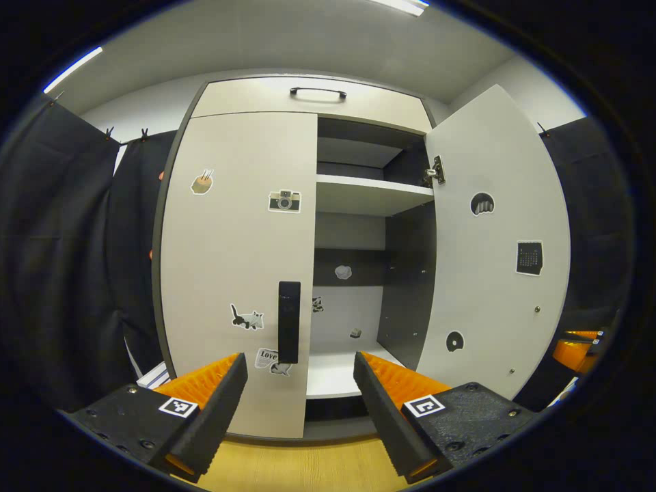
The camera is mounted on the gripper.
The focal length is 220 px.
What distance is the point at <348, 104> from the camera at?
Depth: 36.8 centimeters.
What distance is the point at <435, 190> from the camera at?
Depth: 39.0 centimeters.
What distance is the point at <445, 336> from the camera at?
Depth: 32.7 centimeters.
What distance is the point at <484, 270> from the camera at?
Depth: 26.3 centimeters.
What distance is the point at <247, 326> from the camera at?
Depth: 30.8 centimeters.
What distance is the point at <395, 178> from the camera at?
Depth: 58.1 centimeters.
